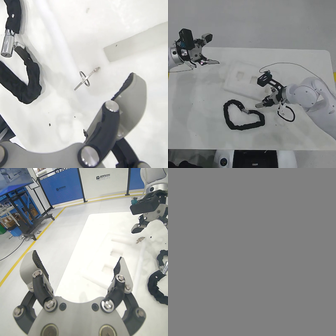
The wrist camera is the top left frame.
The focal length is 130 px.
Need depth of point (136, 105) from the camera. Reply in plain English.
From the lens, point (136, 105) is about 3.6 in away.
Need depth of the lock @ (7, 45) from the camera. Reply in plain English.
From the lens, the lock @ (7, 45) is about 6.8 in away.
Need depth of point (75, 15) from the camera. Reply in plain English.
From the lens, point (75, 15) is about 5.8 in away.
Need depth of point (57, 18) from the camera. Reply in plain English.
From the lens, point (57, 18) is about 6.2 in away.
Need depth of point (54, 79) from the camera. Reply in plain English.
From the lens, point (54, 79) is about 8.9 in away.
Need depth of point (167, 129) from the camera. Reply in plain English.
From the lens, point (167, 129) is about 8.4 in away.
